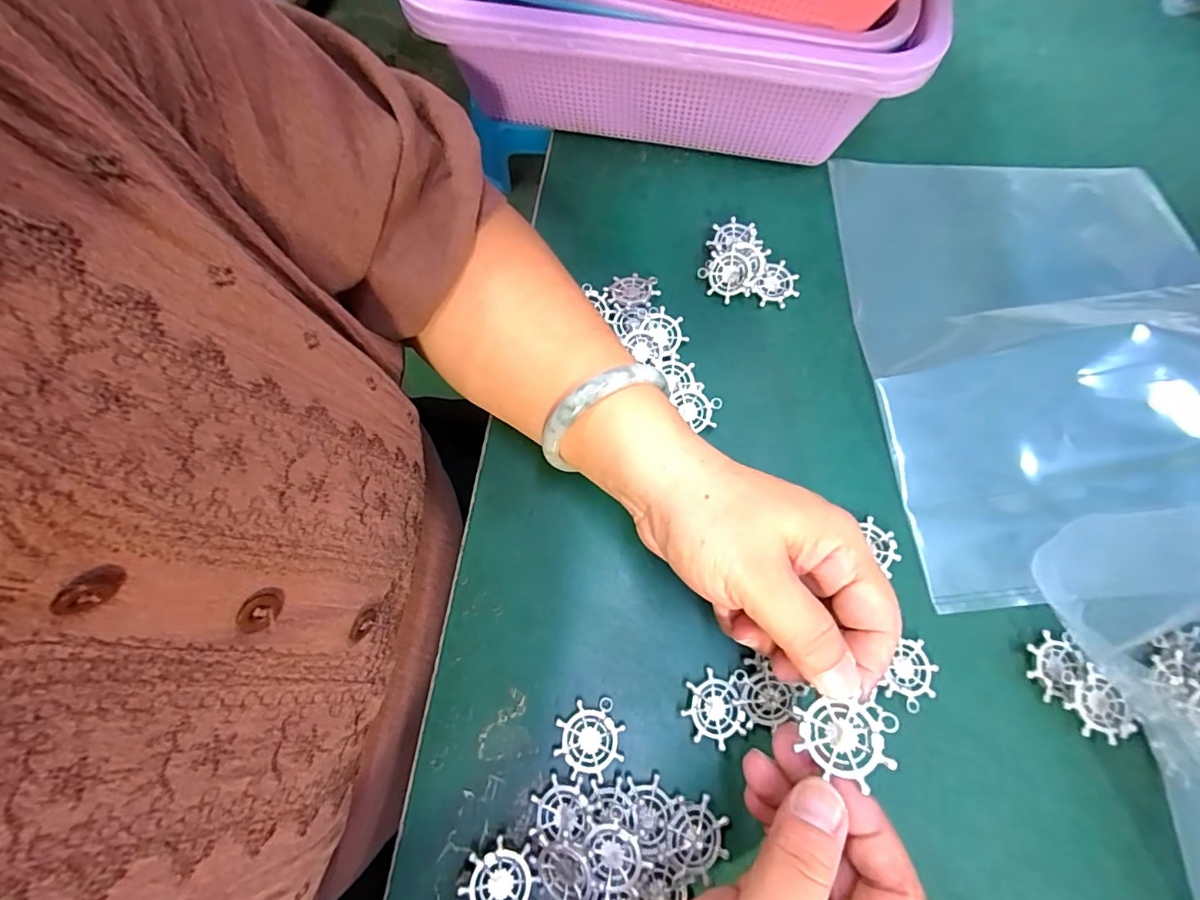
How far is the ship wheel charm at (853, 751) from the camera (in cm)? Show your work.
Edges: (798, 726), (899, 726)
Physical span: about 3.6 cm
Apparent span = 899 - 798 = 101 px
Focal length: about 510 px
Distance from the camera = focal length * physical span / apparent span = 510 * 3.6 / 101 = 18.2 cm
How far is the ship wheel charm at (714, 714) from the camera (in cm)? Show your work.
Edges: (690, 682), (724, 751)
Physical span: about 3.6 cm
Apparent span = sqrt((724 - 690)^2 + (751 - 682)^2) = 77 px
Distance from the camera = focal length * physical span / apparent span = 510 * 3.6 / 77 = 23.8 cm
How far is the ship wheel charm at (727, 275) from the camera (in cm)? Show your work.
Edges: (697, 274), (750, 274)
Physical span: about 3.3 cm
Apparent span = 750 - 697 = 53 px
Distance from the camera = focal length * physical span / apparent span = 510 * 3.3 / 53 = 31.8 cm
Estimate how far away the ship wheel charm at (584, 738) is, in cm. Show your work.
Edges: (601, 698), (602, 780)
Physical span: about 3.8 cm
Apparent span = sqrt((602 - 601)^2 + (780 - 698)^2) = 82 px
Distance from the camera = focal length * physical span / apparent span = 510 * 3.8 / 82 = 23.6 cm
